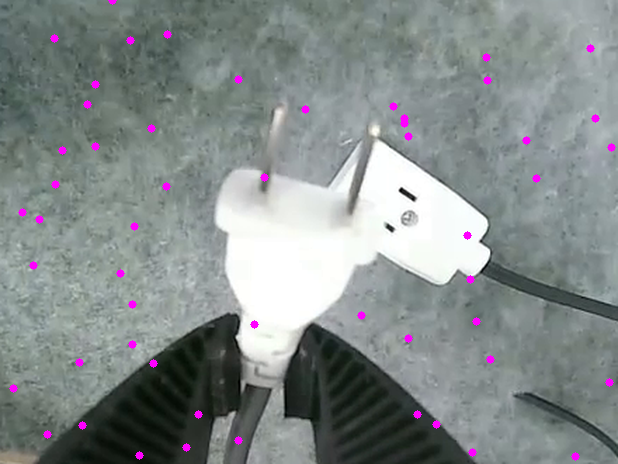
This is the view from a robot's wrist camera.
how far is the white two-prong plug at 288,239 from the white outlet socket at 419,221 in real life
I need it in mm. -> Approximately 100 millimeters
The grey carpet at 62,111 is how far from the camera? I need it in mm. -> Approximately 206 millimeters
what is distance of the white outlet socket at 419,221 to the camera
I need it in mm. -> Approximately 205 millimeters
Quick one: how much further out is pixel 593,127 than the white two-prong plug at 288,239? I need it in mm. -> Approximately 108 millimeters
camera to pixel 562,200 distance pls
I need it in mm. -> Approximately 229 millimeters
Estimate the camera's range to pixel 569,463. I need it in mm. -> Approximately 264 millimeters
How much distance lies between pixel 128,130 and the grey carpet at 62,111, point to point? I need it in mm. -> Approximately 21 millimeters
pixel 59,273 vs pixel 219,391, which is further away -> Pixel 59,273
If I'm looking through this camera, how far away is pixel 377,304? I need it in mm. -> Approximately 235 millimeters
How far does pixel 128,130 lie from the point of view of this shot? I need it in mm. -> Approximately 209 millimeters
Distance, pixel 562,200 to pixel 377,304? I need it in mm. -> Approximately 77 millimeters
